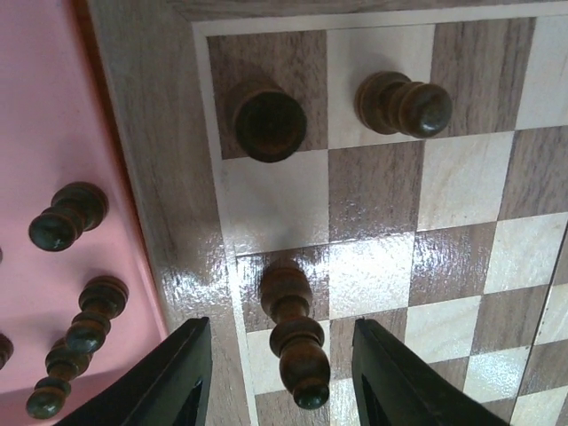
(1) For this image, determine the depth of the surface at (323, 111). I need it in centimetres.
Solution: About 9.5 centimetres from the camera.
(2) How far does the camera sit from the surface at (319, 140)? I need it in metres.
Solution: 0.098 metres or so.
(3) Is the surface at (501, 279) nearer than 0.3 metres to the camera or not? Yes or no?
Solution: yes
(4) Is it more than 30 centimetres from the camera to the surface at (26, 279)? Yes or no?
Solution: no
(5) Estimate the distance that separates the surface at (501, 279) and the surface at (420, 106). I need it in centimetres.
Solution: roughly 9.1 centimetres
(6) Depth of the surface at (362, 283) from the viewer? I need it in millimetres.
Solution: Maybe 119 millimetres.
